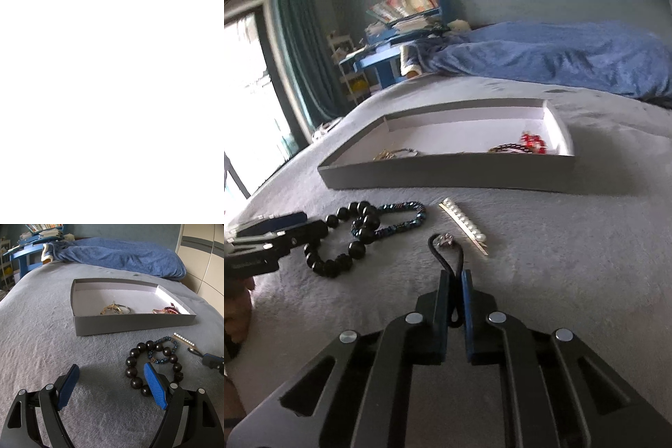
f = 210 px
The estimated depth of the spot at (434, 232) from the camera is 163 millimeters.
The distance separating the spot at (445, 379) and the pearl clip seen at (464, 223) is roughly 109 millimeters.
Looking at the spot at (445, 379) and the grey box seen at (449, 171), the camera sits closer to the spot at (445, 379).
